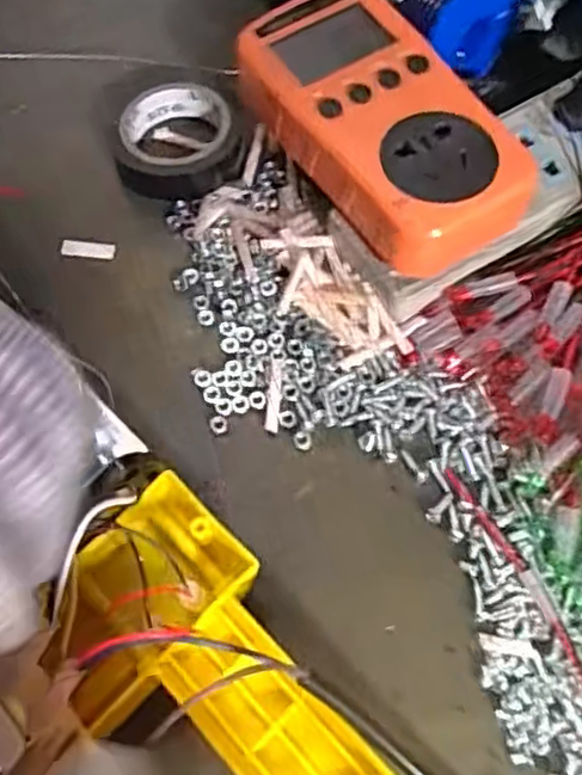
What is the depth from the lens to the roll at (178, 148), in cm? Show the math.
Opposite edges: (113, 141), (243, 141)
True size parallel to the image plane ≈ 6.1 cm
Apparent size = 243 - 113 = 130 px
Focal length ≈ 760 px
Depth = focal length · true size / apparent size = 760 · 6.1 / 130 = 35.7 cm
